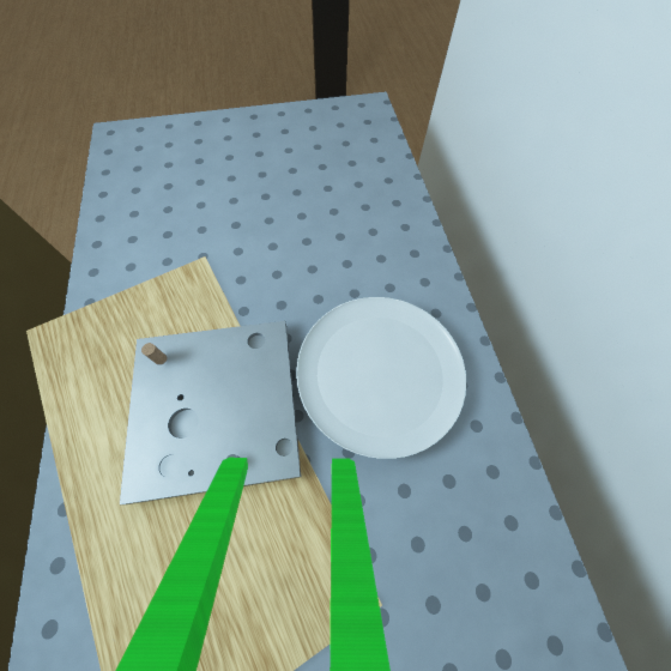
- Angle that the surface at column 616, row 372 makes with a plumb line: 0 deg
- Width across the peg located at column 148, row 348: 1.7 centimetres
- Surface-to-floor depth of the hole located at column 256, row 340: 0.8 centimetres
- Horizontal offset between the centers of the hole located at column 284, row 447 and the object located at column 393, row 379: 15.6 centimetres
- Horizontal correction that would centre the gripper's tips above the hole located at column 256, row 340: 20.5 centimetres
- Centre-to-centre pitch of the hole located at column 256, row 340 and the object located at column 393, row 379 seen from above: 17.2 centimetres
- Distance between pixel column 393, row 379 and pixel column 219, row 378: 22.8 centimetres
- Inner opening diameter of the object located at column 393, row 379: 22.1 centimetres
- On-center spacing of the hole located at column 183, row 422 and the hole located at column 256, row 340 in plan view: 13.5 centimetres
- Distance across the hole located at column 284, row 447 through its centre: 2.1 centimetres
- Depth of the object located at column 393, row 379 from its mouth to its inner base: 1.3 centimetres
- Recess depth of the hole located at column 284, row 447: 0.9 centimetres
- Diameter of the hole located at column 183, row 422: 3.7 centimetres
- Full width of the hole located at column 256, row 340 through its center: 2.4 centimetres
